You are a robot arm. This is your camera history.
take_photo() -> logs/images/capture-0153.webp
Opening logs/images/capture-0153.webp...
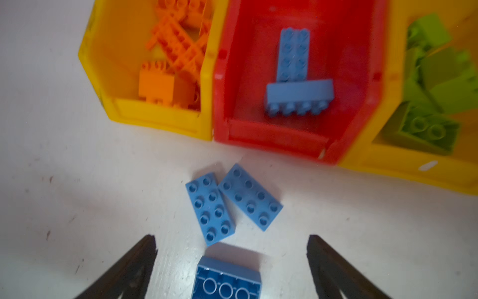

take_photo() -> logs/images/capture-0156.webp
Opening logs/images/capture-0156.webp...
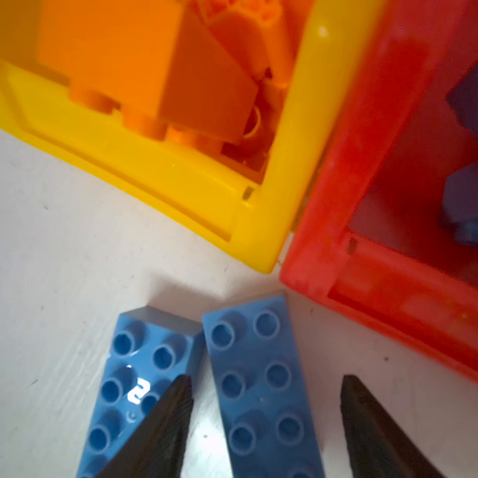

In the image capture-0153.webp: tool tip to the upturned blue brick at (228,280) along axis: 3 cm
